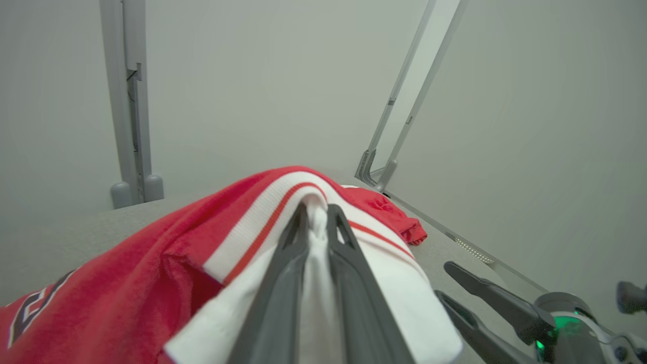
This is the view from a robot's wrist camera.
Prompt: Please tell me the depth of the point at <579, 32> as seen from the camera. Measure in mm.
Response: 561

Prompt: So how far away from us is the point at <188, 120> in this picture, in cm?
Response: 61.2

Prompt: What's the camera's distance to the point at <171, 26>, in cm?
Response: 49.0

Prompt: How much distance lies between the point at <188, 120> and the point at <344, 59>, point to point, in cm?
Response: 55.4

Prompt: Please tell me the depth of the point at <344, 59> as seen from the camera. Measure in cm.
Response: 85.9

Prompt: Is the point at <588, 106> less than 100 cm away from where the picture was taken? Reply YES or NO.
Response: YES.

